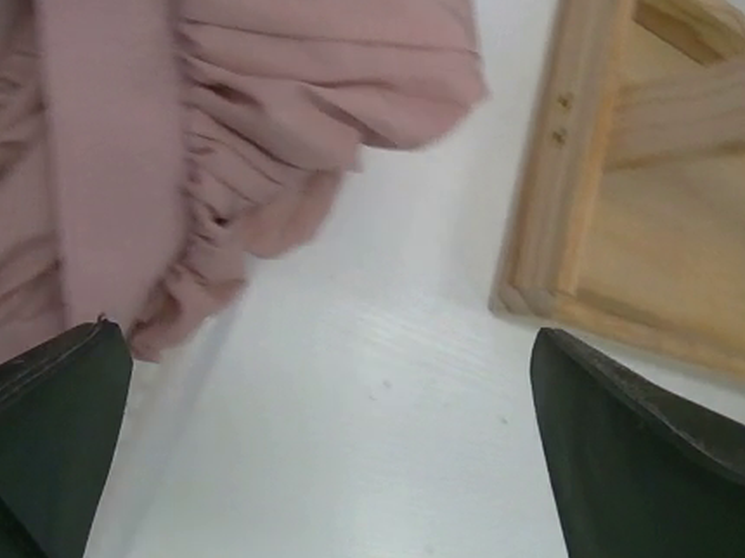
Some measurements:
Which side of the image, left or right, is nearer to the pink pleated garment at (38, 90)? left
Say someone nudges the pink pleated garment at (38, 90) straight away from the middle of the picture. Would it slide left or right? left
